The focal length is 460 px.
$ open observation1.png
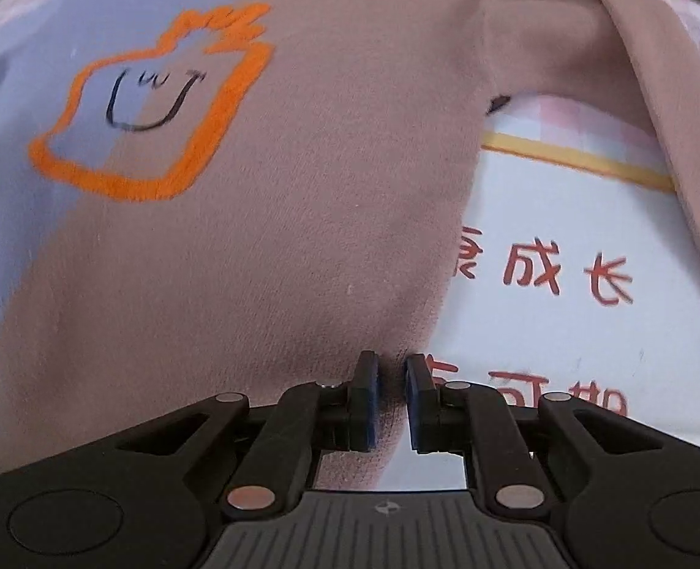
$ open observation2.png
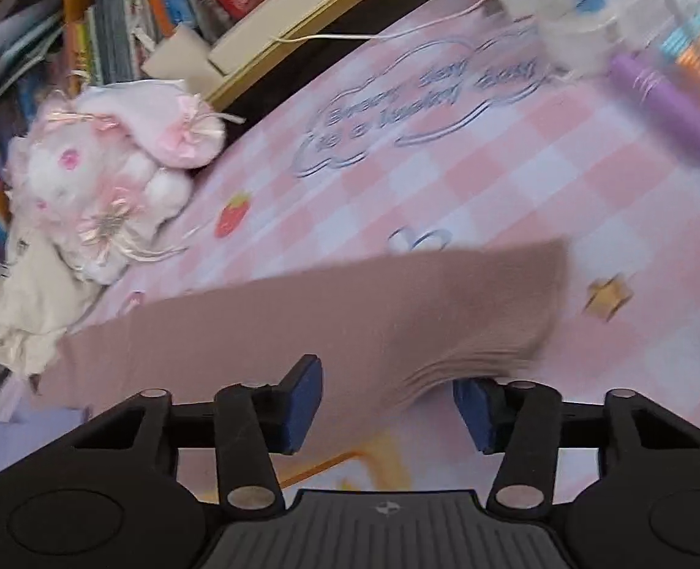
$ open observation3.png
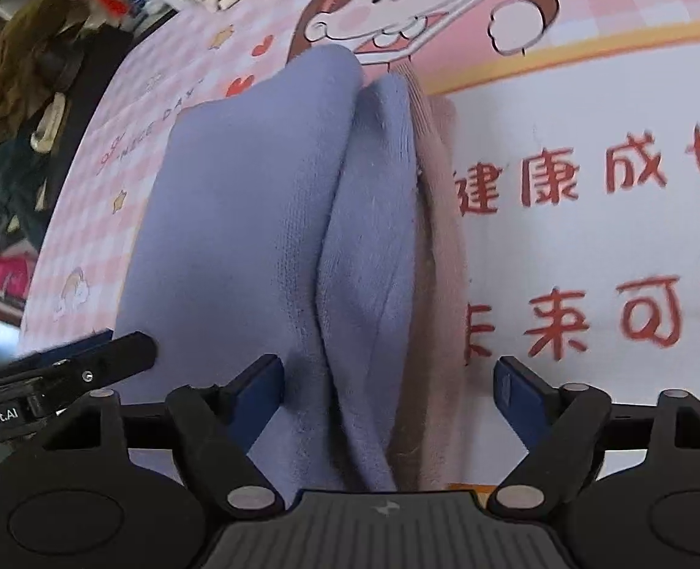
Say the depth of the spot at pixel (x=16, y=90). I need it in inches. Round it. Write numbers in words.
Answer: Twenty-two inches
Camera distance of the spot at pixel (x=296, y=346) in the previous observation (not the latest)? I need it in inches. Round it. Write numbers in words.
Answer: Eight inches
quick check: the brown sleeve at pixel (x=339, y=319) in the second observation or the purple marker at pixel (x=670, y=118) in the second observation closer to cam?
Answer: The purple marker
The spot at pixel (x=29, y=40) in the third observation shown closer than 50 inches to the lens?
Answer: Yep
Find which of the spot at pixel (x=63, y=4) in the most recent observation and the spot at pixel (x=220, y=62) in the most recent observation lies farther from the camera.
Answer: The spot at pixel (x=63, y=4) in the most recent observation
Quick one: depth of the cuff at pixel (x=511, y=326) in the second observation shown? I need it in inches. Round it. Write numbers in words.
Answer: Six inches
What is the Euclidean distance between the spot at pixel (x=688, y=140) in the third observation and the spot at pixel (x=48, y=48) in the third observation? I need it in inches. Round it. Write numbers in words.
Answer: Thirty-three inches
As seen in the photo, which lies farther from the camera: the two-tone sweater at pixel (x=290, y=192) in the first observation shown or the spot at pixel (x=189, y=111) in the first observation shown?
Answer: The spot at pixel (x=189, y=111) in the first observation shown
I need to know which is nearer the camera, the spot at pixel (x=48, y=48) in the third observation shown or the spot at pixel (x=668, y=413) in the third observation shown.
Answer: The spot at pixel (x=668, y=413) in the third observation shown
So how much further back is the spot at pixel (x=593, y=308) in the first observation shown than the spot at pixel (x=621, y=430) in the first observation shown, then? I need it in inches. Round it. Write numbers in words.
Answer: Four inches
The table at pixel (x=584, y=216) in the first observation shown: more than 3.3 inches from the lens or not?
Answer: Yep
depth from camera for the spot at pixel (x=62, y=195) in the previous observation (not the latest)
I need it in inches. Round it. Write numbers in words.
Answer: Fourteen inches
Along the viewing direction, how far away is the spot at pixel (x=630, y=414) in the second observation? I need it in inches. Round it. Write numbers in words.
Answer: Three inches
